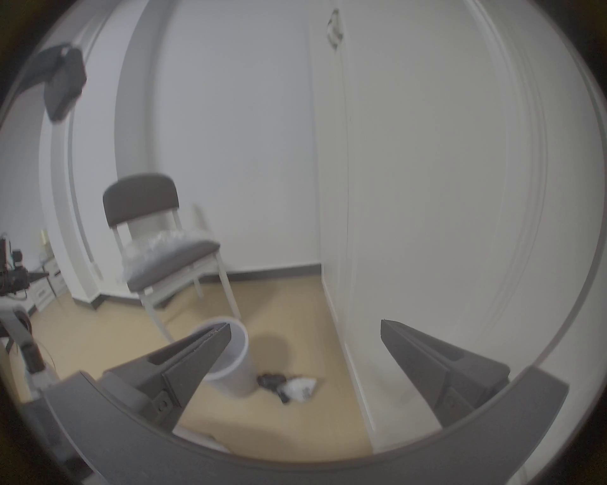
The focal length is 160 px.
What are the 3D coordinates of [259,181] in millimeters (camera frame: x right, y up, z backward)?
(-257, 360, -894)

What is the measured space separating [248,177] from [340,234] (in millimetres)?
685

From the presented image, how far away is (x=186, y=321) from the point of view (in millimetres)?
763

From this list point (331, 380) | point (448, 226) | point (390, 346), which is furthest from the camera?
point (331, 380)

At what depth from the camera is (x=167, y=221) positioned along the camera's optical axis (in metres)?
0.902

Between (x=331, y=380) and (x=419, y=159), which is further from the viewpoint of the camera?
(x=331, y=380)

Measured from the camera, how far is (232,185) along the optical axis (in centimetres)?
88.3

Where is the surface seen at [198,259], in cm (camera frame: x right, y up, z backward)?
(-39.4, -6.1, -54.3)

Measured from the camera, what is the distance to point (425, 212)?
0.154 metres

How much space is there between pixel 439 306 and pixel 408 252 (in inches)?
3.03

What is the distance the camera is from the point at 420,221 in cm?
16.3

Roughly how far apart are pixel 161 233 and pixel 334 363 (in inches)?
37.75

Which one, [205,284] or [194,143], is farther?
[205,284]

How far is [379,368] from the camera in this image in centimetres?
26.5

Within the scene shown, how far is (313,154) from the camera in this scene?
863 mm

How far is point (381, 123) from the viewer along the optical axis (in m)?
0.193

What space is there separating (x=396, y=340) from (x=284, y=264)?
1058mm

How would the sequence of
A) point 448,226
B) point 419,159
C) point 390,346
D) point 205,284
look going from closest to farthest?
point 390,346, point 448,226, point 419,159, point 205,284

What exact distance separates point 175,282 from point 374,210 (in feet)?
2.128

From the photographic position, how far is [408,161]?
0.534 feet

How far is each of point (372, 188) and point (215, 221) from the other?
96.6 centimetres

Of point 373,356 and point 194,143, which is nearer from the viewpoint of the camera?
point 373,356

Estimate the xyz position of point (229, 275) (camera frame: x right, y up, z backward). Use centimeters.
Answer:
(-52.6, -23.0, -108.6)
